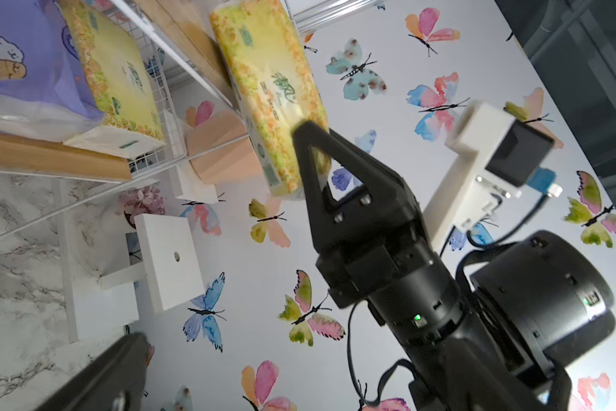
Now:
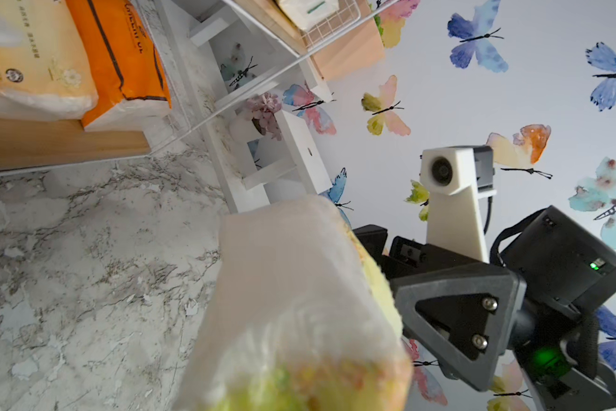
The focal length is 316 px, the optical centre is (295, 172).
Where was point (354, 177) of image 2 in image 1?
[232, 283]
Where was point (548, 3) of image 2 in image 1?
[413, 146]
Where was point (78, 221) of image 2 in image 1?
out of view
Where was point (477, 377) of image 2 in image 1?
moved
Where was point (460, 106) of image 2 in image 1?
hidden
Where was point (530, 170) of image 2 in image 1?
hidden
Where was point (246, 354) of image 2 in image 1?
moved
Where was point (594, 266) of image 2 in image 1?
moved
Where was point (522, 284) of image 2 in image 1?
moved
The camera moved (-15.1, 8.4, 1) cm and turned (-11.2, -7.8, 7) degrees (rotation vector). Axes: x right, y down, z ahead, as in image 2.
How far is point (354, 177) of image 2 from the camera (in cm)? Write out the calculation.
Same point in image 1: (232, 283)
Lens distortion: small, but non-square pixels can throw off triangulation
Depth ≈ 69.6 cm
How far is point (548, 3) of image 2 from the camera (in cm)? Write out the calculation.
Same point in image 1: (413, 146)
Lens distortion: small, but non-square pixels can throw off triangulation
Depth ≈ 58.2 cm
